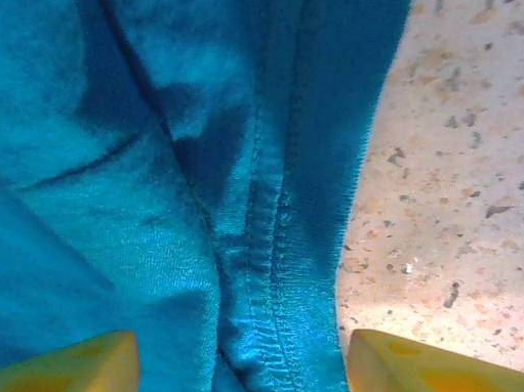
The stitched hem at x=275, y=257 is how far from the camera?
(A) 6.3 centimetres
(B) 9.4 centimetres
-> (B)
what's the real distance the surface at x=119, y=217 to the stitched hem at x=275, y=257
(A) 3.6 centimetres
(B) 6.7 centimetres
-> (A)
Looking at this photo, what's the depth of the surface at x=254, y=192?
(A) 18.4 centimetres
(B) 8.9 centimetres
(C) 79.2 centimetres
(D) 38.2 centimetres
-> (B)
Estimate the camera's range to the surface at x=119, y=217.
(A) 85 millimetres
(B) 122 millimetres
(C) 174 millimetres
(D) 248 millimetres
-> (A)
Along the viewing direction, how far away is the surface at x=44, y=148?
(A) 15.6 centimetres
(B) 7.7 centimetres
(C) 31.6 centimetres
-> (B)
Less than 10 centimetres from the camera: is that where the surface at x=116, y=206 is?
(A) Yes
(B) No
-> (A)
